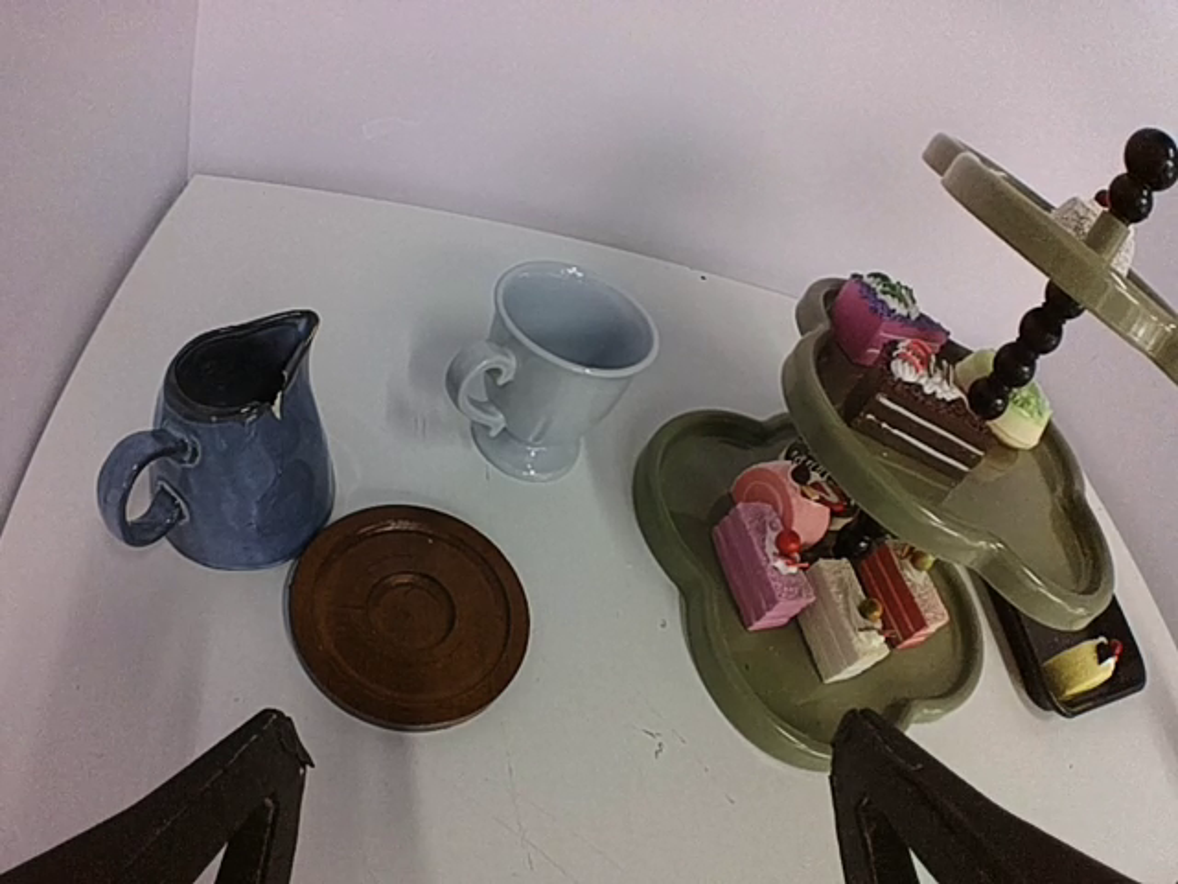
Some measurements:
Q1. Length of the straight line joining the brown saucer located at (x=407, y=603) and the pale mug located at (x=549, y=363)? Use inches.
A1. About 5.0 in, straight-line.

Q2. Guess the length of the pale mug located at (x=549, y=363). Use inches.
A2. 4.5 in.

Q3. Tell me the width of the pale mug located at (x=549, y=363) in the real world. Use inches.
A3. 2.8 in

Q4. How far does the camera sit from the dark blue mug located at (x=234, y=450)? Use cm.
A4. Roughly 21.8 cm from the viewpoint.

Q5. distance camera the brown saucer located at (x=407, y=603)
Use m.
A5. Roughly 0.270 m.

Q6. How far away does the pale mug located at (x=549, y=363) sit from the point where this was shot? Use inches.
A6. I'd estimate 11.1 in.

